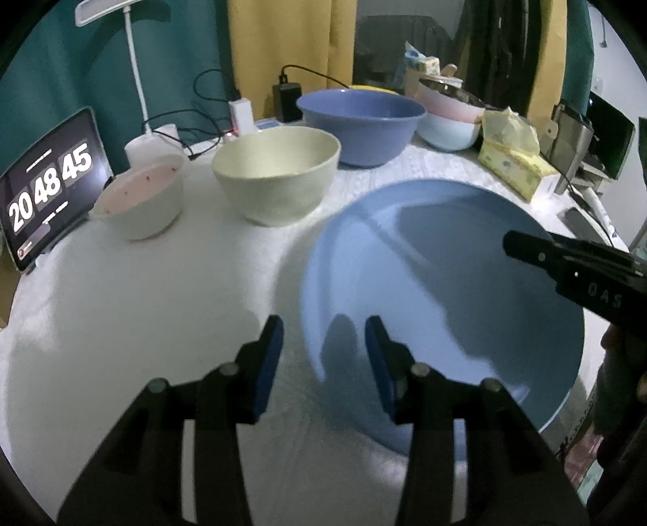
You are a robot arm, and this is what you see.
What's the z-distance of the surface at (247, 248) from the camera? 217 mm
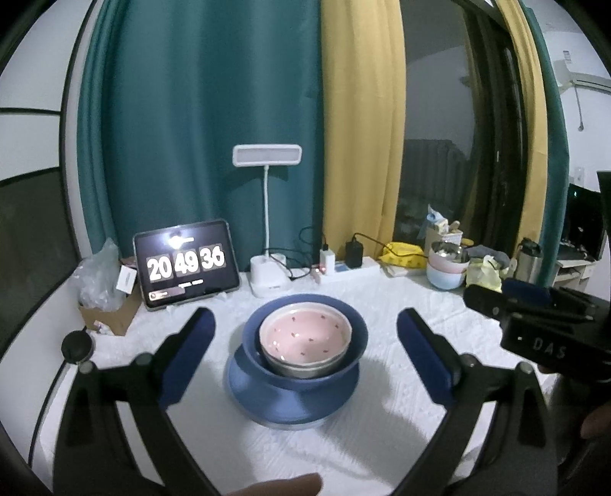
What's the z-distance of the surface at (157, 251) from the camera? 472 mm
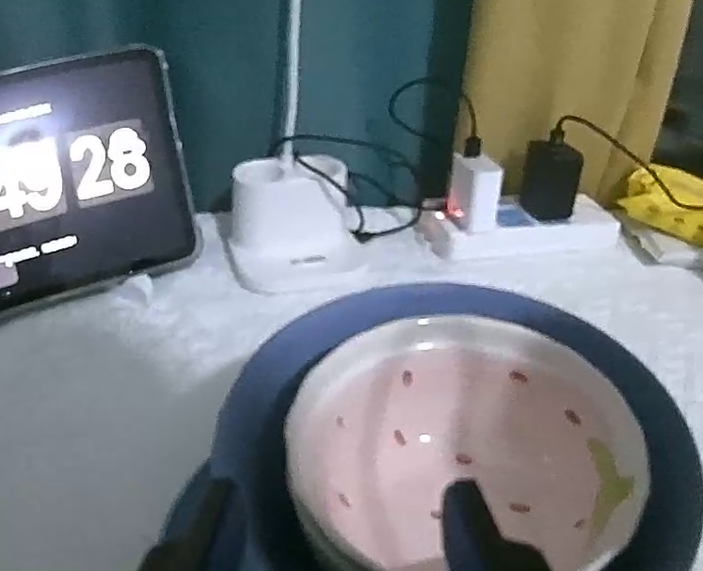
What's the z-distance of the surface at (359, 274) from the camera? 450 mm
